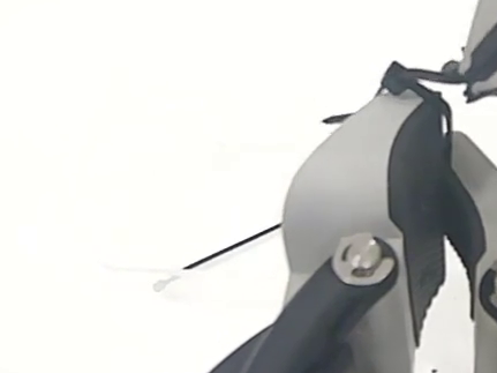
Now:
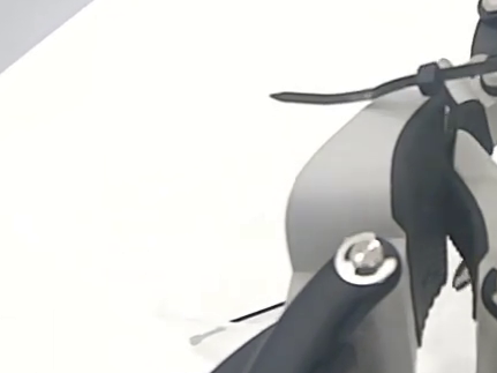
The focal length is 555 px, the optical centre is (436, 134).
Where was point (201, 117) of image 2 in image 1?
[161, 47]
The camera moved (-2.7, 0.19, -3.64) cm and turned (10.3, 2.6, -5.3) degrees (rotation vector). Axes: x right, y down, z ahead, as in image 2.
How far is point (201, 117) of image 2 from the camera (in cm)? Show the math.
In image 1: (161, 47)
Lens distortion: too large to triangulate
Estimated depth ≈ 40.4 cm
